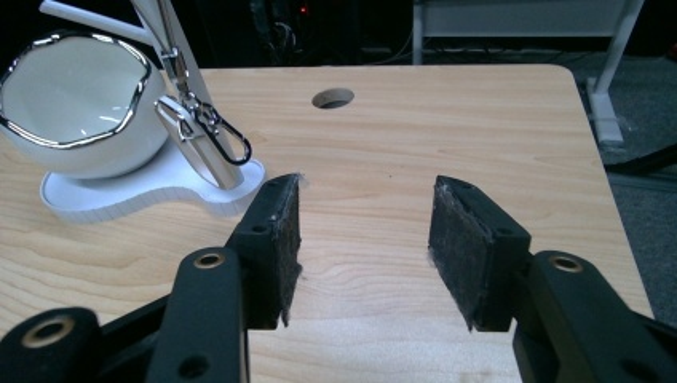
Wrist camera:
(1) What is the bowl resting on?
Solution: A white, wavy-edged base.
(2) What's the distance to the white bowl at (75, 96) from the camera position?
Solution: 33.3 cm
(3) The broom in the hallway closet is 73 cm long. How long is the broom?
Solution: The broom is 73 cm long.
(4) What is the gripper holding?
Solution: Nothing, it's empty.
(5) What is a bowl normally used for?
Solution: It is normally used for holding food or small items.
